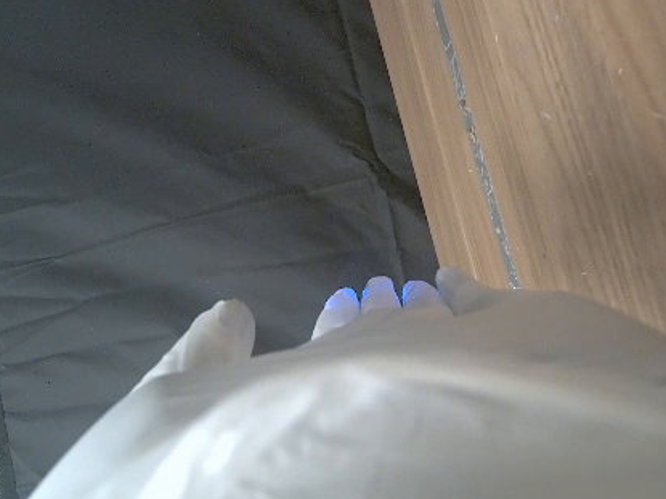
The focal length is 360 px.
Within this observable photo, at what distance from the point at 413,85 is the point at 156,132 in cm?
44.0

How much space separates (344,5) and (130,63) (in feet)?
1.253

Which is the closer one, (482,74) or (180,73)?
(482,74)

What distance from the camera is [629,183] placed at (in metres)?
0.149

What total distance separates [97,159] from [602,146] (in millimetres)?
723

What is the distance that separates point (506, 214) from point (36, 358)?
76.8 cm

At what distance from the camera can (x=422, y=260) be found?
56.1cm

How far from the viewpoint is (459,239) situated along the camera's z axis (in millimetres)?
408

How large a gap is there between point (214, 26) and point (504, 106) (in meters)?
0.575

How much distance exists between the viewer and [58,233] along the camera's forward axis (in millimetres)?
646

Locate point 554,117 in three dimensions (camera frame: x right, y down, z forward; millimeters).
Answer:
(118, -64, 190)

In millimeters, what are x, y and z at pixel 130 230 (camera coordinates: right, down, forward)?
(-344, -29, 626)

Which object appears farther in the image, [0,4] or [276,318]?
[0,4]

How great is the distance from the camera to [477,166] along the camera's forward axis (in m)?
0.307

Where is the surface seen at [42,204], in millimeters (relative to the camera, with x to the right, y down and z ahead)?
(-511, -71, 652)

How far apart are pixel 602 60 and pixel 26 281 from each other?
0.830 metres

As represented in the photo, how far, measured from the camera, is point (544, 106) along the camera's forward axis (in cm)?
19.5

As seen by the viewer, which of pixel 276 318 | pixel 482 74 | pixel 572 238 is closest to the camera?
pixel 572 238

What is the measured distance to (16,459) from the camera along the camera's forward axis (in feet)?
2.033

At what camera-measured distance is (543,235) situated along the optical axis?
0.226m

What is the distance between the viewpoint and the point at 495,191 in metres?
0.281

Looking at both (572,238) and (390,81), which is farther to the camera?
(390,81)

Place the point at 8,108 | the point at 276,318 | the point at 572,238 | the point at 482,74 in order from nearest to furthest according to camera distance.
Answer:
the point at 572,238 → the point at 482,74 → the point at 276,318 → the point at 8,108
